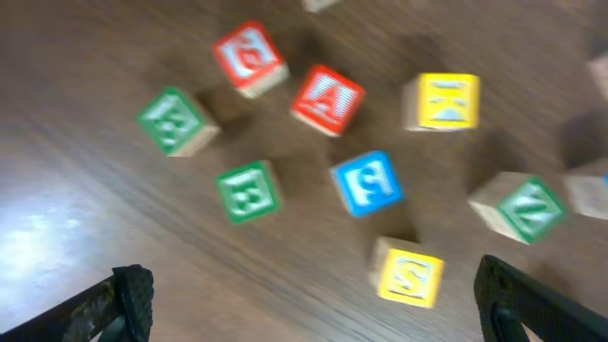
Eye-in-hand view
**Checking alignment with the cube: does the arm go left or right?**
Easy: right.

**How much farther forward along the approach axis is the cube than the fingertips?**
Around 10.5 cm forward.

